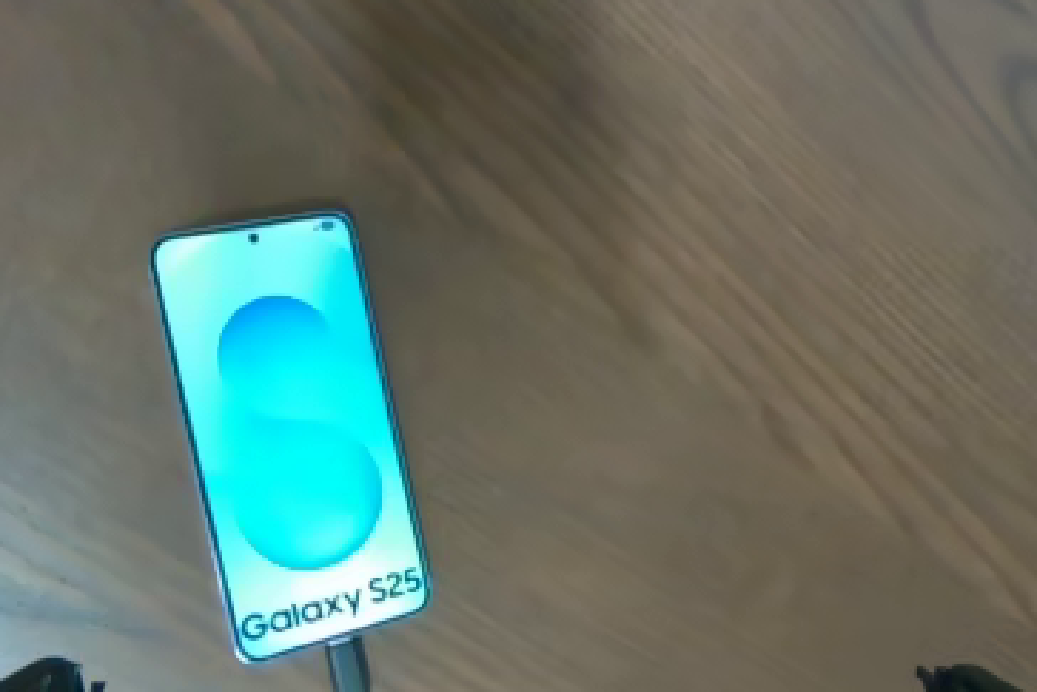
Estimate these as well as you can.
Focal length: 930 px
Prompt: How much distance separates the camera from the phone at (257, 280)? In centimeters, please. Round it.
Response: The depth is 31 centimeters.

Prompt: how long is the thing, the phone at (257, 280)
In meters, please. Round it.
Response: 0.14 meters, roughly.

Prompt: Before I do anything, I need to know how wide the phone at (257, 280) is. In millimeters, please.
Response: Probably around 67 millimeters.

